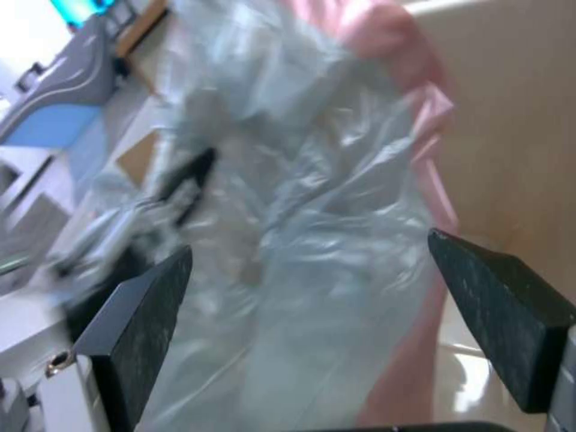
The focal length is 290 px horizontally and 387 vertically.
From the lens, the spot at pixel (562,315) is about 0.071 m away.
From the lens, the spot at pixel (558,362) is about 0.071 m away.
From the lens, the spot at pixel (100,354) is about 0.069 m away.
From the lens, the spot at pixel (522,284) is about 0.082 m away.
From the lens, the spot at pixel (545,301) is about 0.075 m away.
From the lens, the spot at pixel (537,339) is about 0.071 m away.
